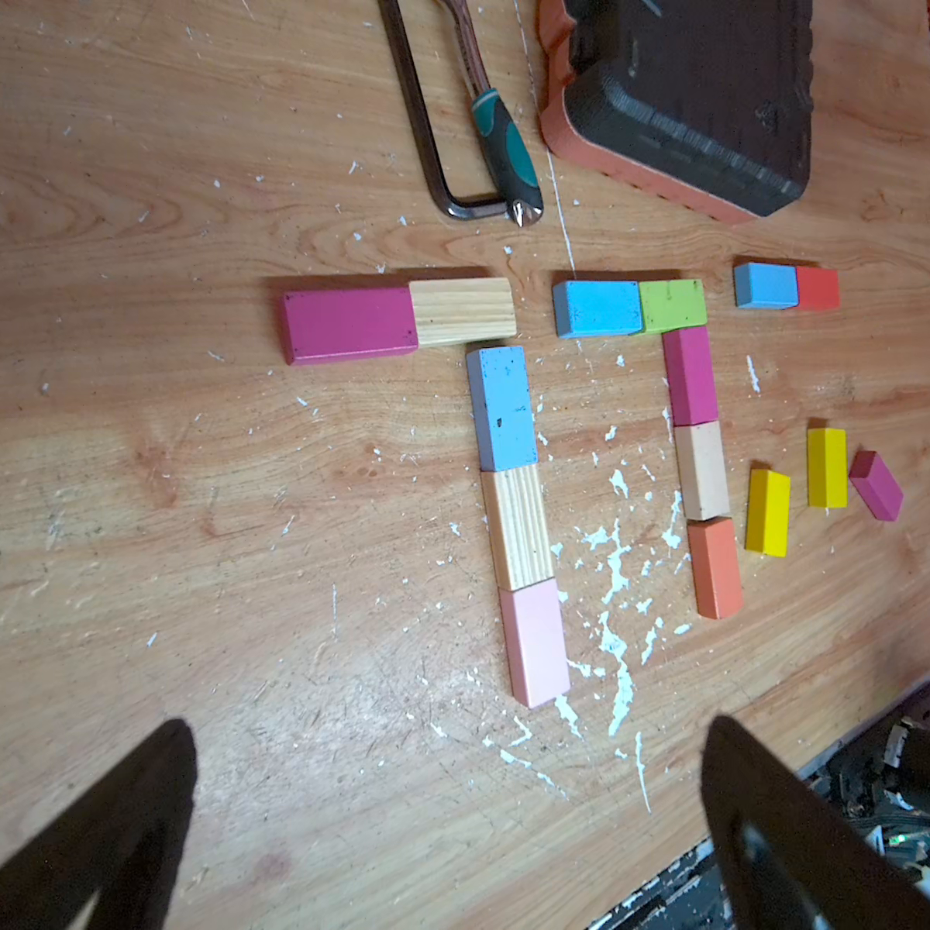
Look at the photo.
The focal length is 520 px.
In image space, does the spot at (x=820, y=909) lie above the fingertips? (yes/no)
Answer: No.
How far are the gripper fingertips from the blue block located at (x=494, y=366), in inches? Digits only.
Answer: 7.9
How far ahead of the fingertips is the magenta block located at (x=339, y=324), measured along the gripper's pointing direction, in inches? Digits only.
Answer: 6.7
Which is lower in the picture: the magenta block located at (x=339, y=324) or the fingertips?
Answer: The fingertips.
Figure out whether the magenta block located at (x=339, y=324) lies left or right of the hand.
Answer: left
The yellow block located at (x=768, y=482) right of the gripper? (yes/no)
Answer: Yes.
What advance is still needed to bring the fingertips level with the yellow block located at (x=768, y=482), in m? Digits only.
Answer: 0.267
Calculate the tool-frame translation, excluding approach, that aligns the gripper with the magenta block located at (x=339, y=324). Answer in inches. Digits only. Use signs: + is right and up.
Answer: (-1.9, 1.2)
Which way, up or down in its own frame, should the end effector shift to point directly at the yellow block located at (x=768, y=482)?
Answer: down
